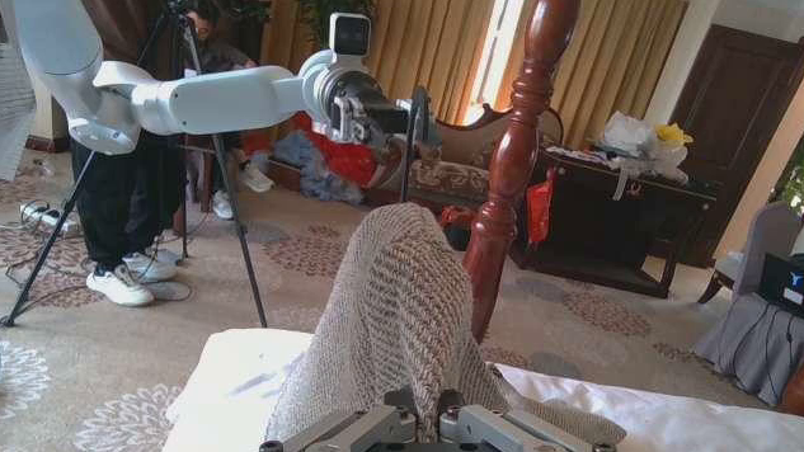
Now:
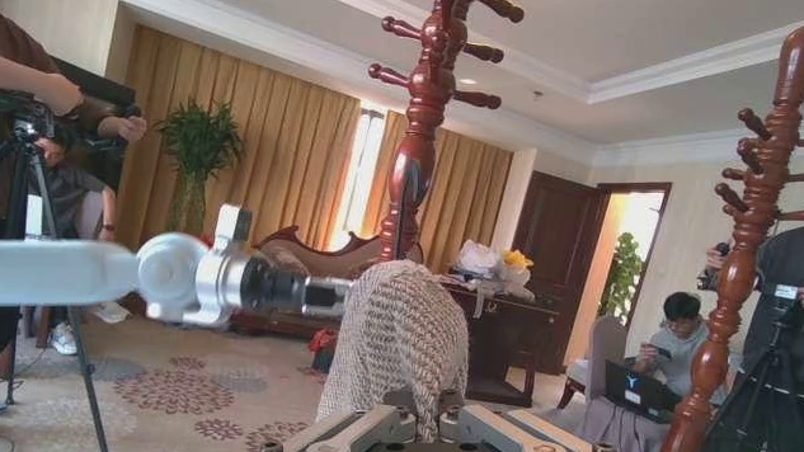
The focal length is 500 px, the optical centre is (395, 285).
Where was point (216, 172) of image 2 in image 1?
hidden
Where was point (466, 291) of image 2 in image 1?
[608, 170]
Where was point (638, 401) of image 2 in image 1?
[799, 301]
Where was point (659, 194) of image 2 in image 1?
out of view
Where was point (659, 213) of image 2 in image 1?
out of view
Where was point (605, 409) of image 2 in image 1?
[755, 307]
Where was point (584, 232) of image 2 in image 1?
[769, 102]
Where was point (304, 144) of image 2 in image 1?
[439, 4]
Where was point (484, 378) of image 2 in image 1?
[615, 266]
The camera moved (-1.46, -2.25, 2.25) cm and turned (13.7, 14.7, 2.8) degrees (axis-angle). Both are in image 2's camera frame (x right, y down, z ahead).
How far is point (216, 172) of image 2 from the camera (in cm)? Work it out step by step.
In image 1: hidden, so can't triangulate
Depth by eye ≈ 490.7 cm
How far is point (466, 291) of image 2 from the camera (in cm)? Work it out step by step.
In image 1: (608, 170)
Lens distortion: small
With the camera's turn undone = (608, 170) rotated by (-13.7, -14.7, -2.8) degrees = (462, 289)
Shift in x = 462 - 466 = -4 px, too small to triangulate
Depth by eye ≈ 355.2 cm
